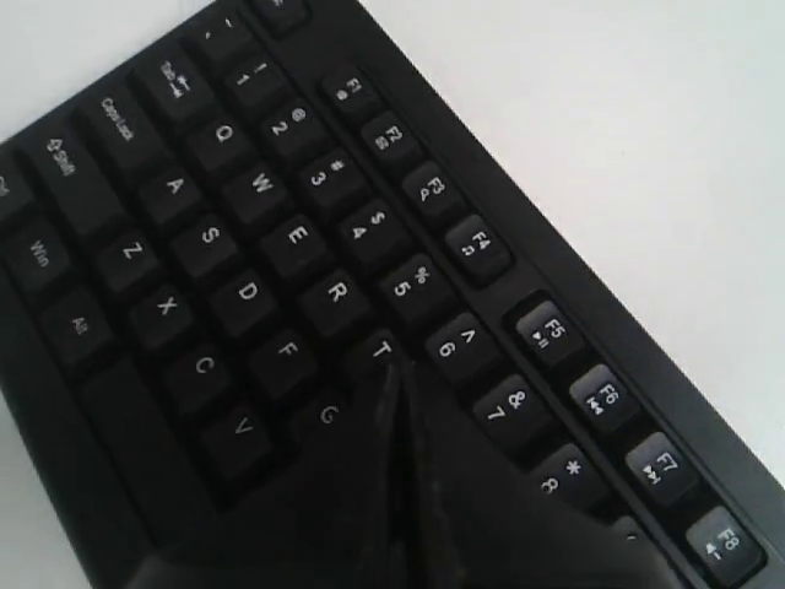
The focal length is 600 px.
Break down the path from the hand to the keyboard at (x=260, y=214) into its three gripper-frame parts. (in inches)
Answer:
1.4 in left, 1.2 in up, 2.2 in forward
